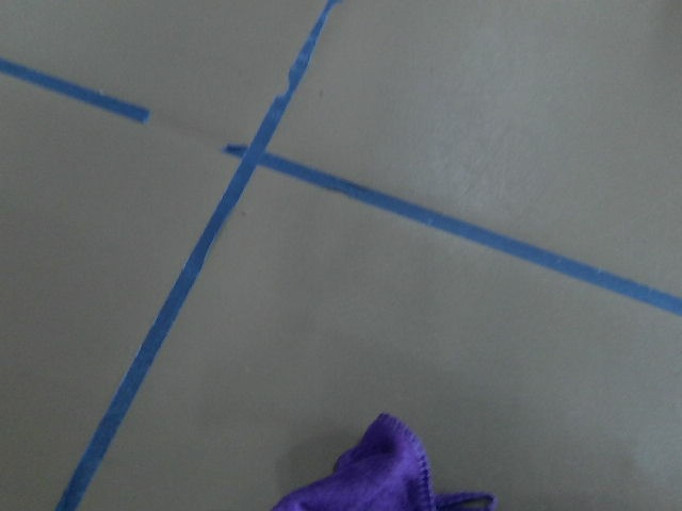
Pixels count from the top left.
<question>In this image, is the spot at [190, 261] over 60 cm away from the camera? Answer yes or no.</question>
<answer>no</answer>
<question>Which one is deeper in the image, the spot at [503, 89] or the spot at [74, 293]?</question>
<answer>the spot at [503, 89]</answer>
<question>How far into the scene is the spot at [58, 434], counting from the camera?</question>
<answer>24.6 cm</answer>
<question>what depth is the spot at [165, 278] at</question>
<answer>27.3 cm</answer>
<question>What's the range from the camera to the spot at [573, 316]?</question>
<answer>27.0 cm</answer>
